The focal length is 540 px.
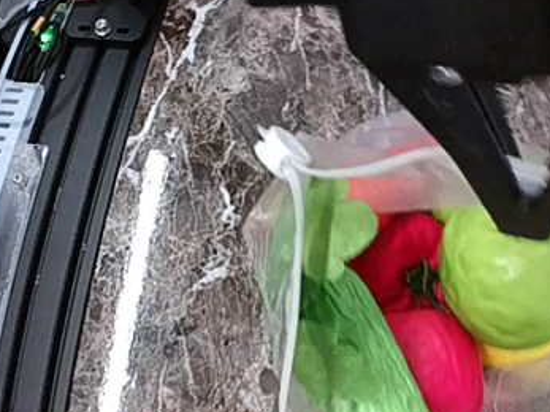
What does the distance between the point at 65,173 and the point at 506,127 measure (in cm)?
33.3

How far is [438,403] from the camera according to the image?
0.784 feet

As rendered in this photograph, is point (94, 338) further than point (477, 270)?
Yes

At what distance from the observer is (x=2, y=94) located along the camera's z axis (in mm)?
400

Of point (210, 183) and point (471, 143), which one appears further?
point (210, 183)

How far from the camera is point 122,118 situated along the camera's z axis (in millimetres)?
393

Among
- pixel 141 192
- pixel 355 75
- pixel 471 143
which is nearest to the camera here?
pixel 471 143

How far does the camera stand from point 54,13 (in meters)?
0.425

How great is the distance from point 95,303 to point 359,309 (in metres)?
0.206

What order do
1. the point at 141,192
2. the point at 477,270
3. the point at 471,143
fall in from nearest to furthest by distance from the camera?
the point at 471,143
the point at 477,270
the point at 141,192

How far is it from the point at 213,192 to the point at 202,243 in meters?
0.037

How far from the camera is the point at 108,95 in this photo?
15.72 inches

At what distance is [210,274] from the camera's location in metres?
0.353

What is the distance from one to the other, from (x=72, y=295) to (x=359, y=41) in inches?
13.14

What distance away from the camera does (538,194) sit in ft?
0.424

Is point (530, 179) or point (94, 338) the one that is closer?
point (530, 179)

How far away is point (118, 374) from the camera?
330 millimetres

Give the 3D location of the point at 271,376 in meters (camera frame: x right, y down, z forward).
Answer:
(-0.002, 0.107, 0.332)

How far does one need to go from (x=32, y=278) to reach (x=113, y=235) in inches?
2.70

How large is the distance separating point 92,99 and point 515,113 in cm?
33.1

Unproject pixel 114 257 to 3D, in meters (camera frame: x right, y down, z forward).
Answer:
(-0.109, 0.035, 0.357)

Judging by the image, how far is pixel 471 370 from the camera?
24.6 cm

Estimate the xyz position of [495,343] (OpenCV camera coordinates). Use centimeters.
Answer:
(10.6, 6.6, 24.1)
